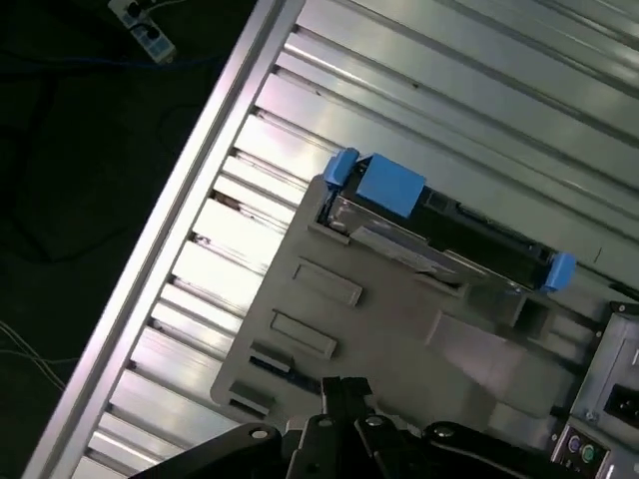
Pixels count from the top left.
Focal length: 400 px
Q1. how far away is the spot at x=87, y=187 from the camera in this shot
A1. 1142 millimetres.

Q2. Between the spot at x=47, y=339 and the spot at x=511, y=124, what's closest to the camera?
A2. The spot at x=511, y=124.

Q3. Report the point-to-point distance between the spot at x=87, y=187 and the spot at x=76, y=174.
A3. 50 millimetres.

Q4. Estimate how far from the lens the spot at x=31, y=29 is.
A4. 1136 millimetres.

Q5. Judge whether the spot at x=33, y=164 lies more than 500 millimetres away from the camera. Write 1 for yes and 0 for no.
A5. 1

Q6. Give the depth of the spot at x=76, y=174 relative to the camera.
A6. 1141 millimetres.

